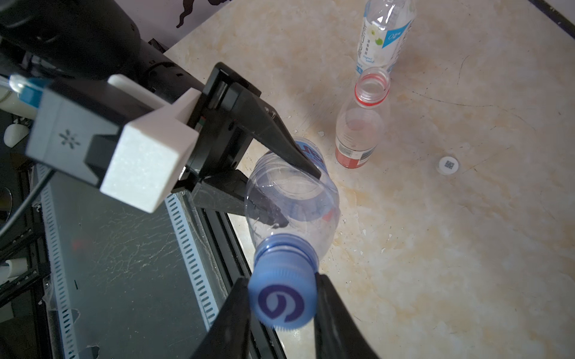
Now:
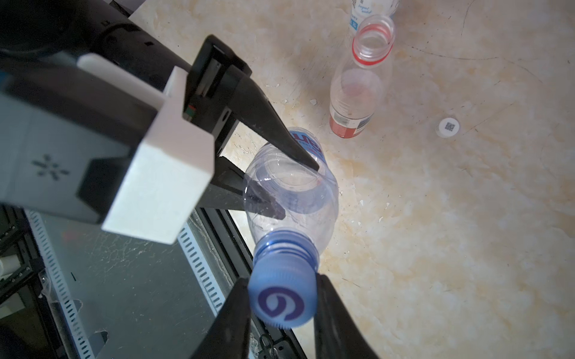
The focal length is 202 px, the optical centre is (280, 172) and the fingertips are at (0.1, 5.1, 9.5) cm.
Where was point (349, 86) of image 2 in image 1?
[352, 122]
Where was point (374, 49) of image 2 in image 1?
[373, 93]
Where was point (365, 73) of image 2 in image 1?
[367, 111]
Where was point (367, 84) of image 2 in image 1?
[369, 121]
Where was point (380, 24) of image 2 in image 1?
[378, 74]
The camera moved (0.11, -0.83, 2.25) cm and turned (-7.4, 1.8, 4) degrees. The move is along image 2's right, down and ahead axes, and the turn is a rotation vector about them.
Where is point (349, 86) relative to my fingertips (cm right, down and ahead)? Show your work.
In image 1: (352, 122)
Lens distortion: small
Corrected for the turn = (352, 122) rotated by (7.4, -1.8, -4) degrees = (343, 89)
Parallax in x = 343 - 349 = -6 px, too small to triangulate
Depth by eye ~ 21.2 cm
Right of the camera ~ 7.3 cm
Down from the camera ~ -8.5 cm
Offset = (right, down, depth) - fingertips = (7.3, -8.5, 21.2) - (0.1, 5.1, 9.5) = (7.2, -13.6, 11.7) cm
Would the fingertips close on that exact spot? no
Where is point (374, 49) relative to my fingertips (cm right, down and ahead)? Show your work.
In image 1: (373, 93)
Lens distortion: small
Corrected for the turn = (373, 93) rotated by (7.4, -1.8, -4) degrees = (364, 56)
Parallax in x = 364 - 374 = -10 px
Pixels from centre = 364 - 280 = 84 px
Depth = (focal length * move right - pixels from centre * move ahead) / parallax = (202 * 0.11 - 84 * 2.25) / (-10) = (22.22 - 189) / (-10) = -166.78 / (-10) = 16.7 cm
Right of the camera ~ 7.8 cm
Down from the camera ~ -9.5 cm
Offset = (right, down, depth) - fingertips = (7.8, -9.5, 16.7) - (0.1, 5.1, 9.5) = (7.7, -14.6, 7.2) cm
Would the fingertips close on that exact spot? no
